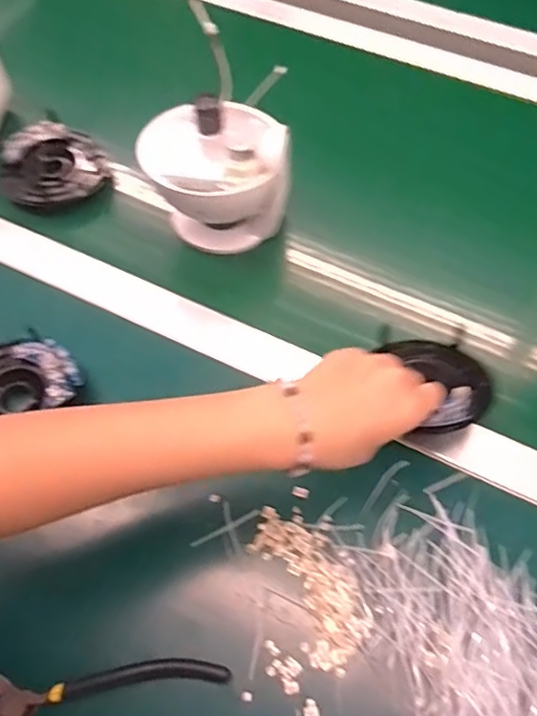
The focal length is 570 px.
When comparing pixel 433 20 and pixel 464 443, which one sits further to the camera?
pixel 433 20

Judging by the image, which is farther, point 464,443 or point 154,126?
point 154,126

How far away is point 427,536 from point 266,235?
0.994 feet

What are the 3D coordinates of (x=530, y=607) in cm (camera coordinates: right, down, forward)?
(17.2, 16.4, 35.3)

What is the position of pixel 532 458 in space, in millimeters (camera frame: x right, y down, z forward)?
(201, 77, 419)

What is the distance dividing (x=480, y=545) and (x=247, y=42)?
1.975ft

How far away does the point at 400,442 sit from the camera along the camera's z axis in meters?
0.43

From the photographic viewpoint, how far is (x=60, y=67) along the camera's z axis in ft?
3.66

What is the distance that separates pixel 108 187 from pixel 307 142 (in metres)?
0.25

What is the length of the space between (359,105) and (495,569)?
53.8 centimetres

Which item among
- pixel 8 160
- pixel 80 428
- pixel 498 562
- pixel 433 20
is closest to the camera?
pixel 80 428

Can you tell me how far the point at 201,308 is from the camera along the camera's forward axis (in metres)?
0.62

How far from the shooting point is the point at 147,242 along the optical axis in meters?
0.63

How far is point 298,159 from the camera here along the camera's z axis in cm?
71.9

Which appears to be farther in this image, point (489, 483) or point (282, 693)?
point (489, 483)

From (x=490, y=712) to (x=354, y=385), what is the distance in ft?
0.71

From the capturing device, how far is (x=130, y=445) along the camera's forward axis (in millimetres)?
304

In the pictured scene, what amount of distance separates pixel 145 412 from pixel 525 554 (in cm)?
27.0

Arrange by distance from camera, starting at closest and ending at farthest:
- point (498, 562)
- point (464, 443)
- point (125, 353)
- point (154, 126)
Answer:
point (498, 562), point (464, 443), point (154, 126), point (125, 353)

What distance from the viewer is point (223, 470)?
308 mm

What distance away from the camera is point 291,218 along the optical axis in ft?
2.38

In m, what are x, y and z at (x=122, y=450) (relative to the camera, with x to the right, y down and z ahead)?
(-0.076, 0.049, 0.302)

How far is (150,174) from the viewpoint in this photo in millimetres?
484
